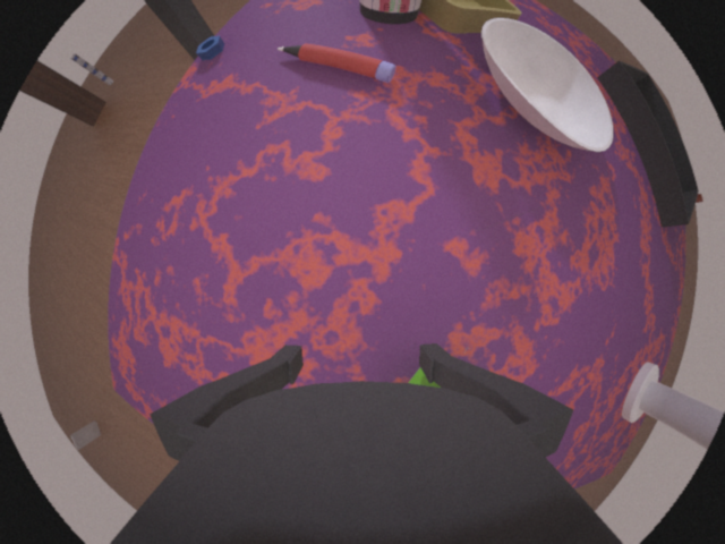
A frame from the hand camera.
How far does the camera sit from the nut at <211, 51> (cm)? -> Around 13.1 cm.
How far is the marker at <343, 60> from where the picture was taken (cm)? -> 12.9 cm or so.
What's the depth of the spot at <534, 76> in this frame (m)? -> Roughly 0.136 m from the viewpoint.
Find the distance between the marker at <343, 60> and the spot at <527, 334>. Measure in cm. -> roughly 24.5 cm
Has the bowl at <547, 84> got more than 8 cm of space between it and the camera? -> yep
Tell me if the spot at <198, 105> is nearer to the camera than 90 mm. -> nope
